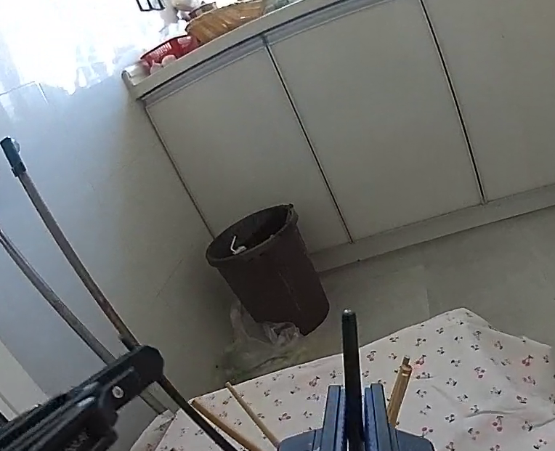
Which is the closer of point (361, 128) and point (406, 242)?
point (361, 128)

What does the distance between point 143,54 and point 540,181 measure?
1.260 m

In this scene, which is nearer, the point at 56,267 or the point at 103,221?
the point at 56,267

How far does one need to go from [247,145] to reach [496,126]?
0.683 m

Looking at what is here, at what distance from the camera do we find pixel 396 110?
112.3 centimetres

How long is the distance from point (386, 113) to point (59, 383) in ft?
3.220

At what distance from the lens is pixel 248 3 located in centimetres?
120.2

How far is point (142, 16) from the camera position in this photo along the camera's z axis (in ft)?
4.501

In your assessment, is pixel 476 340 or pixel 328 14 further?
pixel 328 14

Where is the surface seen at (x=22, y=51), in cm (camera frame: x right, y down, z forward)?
(-59.6, -41.3, 85.3)

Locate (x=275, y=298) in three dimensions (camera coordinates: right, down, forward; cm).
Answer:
(-0.6, 18.2, 112.2)

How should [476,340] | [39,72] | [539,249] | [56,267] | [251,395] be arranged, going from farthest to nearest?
[539,249] → [39,72] → [56,267] → [251,395] → [476,340]

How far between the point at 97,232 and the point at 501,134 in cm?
104.1

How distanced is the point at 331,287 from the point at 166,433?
0.775 metres

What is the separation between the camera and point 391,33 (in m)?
1.034

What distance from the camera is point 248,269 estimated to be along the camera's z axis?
1.089 m

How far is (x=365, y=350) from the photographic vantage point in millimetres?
609

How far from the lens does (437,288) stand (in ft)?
3.602

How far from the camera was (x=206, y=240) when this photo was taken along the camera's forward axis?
4.487ft

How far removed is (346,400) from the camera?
113 mm

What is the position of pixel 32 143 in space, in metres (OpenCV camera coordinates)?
(-0.522, -0.187, 0.837)

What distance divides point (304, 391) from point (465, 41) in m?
0.921

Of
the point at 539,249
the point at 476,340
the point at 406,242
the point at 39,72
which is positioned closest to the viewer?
the point at 476,340
